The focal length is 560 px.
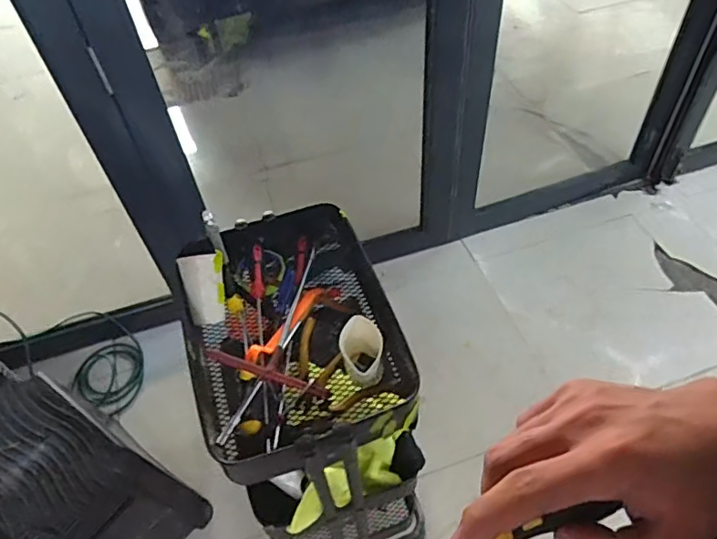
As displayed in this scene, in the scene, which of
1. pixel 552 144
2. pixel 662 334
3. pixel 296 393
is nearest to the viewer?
pixel 296 393

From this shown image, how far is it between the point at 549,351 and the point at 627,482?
1502 mm

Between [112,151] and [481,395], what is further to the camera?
[481,395]

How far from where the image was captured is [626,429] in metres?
0.262

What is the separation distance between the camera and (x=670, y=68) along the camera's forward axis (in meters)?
1.528

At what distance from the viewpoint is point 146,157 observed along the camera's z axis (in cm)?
135.9

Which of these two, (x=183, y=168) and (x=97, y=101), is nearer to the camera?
(x=97, y=101)

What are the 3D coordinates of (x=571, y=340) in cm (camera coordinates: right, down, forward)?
(64.4, 21.4, 168.0)

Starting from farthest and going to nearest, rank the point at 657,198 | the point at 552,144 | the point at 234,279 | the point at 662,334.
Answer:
1. the point at 552,144
2. the point at 657,198
3. the point at 662,334
4. the point at 234,279

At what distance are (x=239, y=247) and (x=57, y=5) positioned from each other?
2.019ft

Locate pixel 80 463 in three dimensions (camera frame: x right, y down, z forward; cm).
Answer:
(-55.4, 38.7, 110.9)

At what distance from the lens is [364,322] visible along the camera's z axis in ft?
2.694

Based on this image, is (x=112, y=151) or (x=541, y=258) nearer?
(x=112, y=151)

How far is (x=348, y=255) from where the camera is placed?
1004 millimetres

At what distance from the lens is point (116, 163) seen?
4.464ft

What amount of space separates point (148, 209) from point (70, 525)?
75.4cm

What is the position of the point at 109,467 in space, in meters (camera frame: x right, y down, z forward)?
(-0.498, 0.394, 1.109)

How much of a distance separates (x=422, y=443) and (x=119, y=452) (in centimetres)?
86.6

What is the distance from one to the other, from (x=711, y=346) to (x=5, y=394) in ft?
6.140

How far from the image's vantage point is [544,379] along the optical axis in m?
1.669

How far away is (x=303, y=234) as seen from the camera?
100.4cm

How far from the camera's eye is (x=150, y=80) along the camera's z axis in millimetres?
1236

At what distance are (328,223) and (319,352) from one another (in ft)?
0.856
